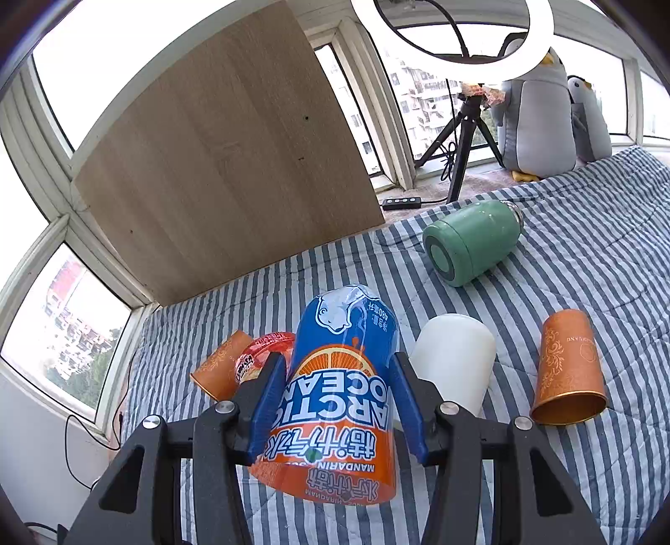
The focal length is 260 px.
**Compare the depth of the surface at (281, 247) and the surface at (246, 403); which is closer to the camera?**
the surface at (246, 403)

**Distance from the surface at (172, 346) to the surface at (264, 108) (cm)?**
43.3 cm

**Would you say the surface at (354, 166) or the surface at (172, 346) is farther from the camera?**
the surface at (172, 346)

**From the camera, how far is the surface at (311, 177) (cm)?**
36.0 cm

